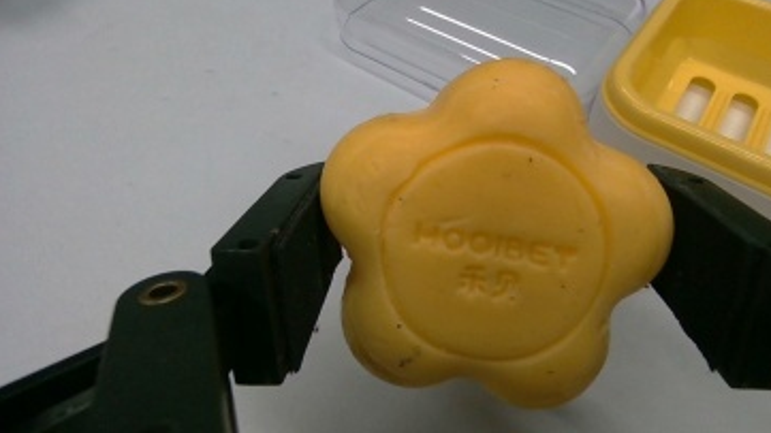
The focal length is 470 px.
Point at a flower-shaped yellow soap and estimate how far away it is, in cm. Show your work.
Pixel: (500, 220)
Edges: (370, 122), (598, 367)
Apparent size = sqrt((598 - 370)^2 + (367 - 122)^2) = 335 px
True size: about 5.5 cm
Distance = focal length * true size / apparent size = 470 * 5.5 / 335 = 7.7 cm
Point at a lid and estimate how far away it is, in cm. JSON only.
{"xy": [462, 1], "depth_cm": 24.5}
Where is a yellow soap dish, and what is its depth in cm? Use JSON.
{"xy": [754, 86], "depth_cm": 19.1}
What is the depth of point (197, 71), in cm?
21.2
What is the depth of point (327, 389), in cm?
13.3
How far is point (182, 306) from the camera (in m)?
0.061
